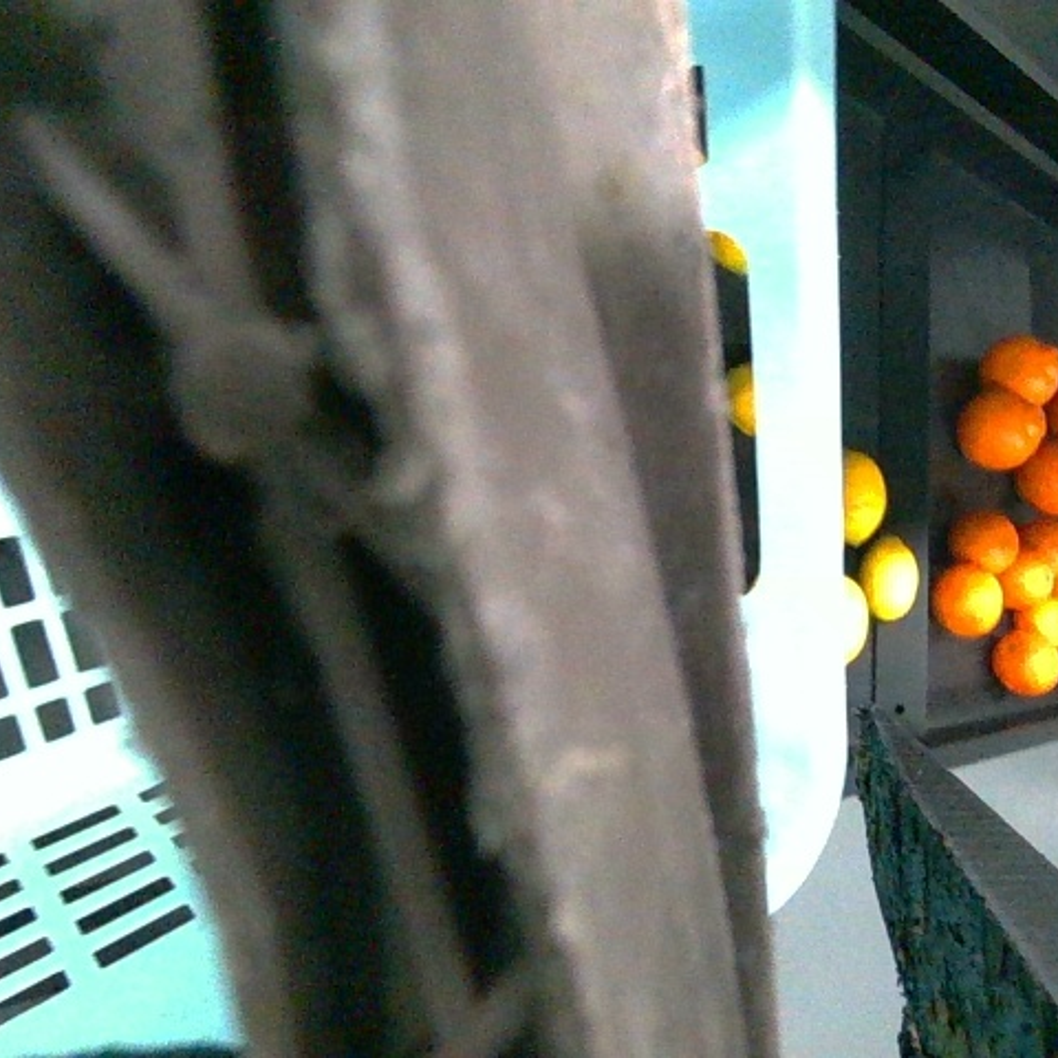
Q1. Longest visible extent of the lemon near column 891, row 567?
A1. I'd say 7.7 cm.

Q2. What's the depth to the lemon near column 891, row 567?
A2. Close to 78.0 cm.

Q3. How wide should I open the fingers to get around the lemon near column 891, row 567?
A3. 5.1 cm wide.

